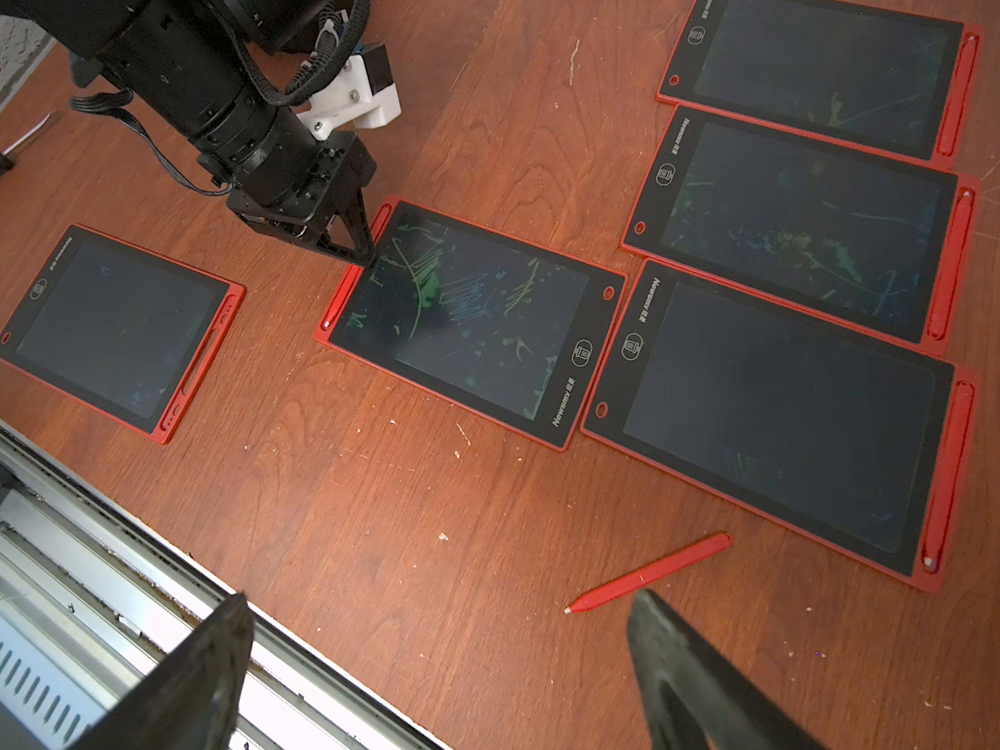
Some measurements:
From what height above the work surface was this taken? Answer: It's 31.8 cm up.
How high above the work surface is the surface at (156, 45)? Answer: It's 18.3 cm up.
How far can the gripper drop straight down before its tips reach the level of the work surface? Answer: I'd estimate 21.3 cm.
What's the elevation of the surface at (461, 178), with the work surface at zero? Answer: It's 0.0 cm up.
